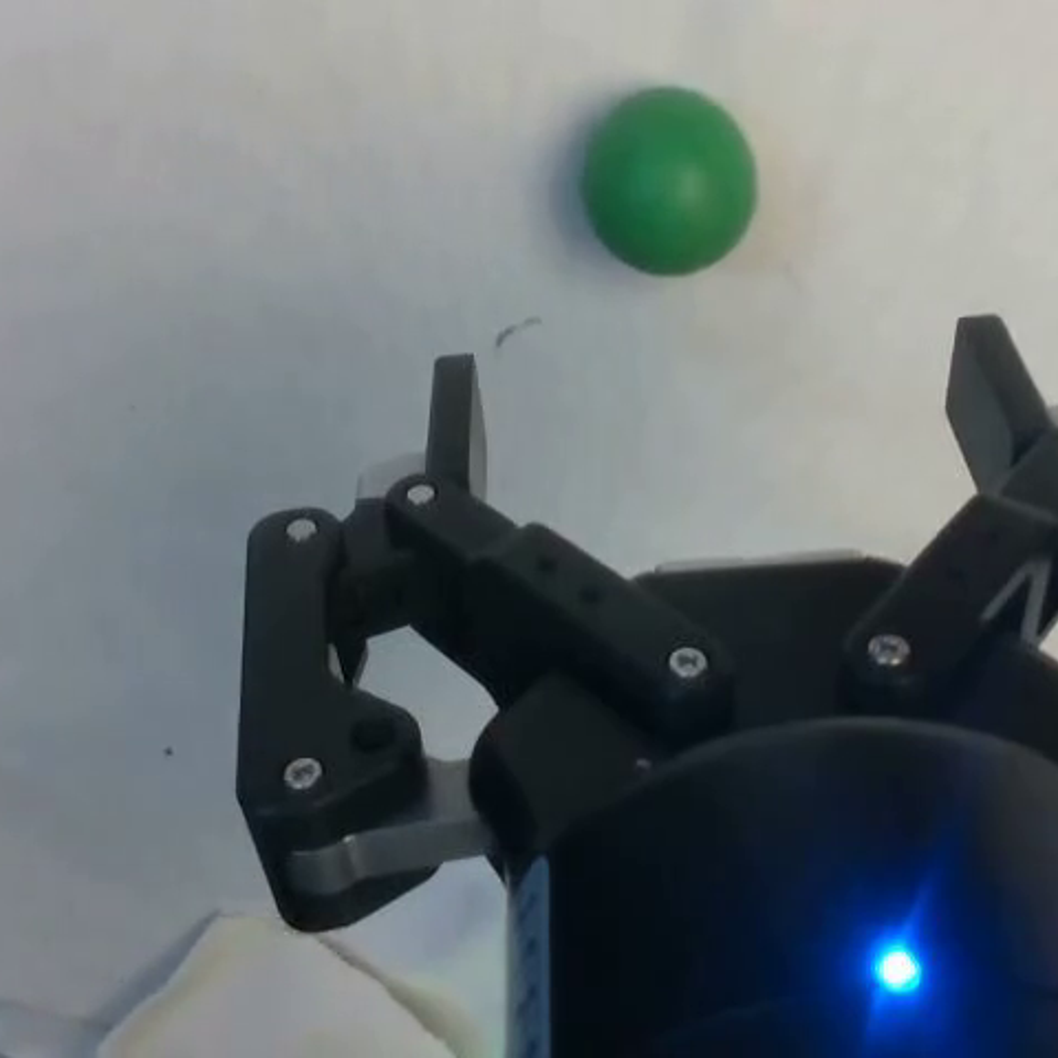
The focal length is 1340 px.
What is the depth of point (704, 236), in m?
0.324
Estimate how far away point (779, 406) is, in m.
0.394
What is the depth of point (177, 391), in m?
0.401
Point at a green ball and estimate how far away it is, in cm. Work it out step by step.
Location: (671, 179)
Edges: (667, 87), (667, 274)
Size in the image = 274 − 87 = 187 px
True size ≈ 4.4 cm
Depth = focal length × true size ÷ size in the image = 1340 × 4.4 ÷ 187 = 31.5 cm
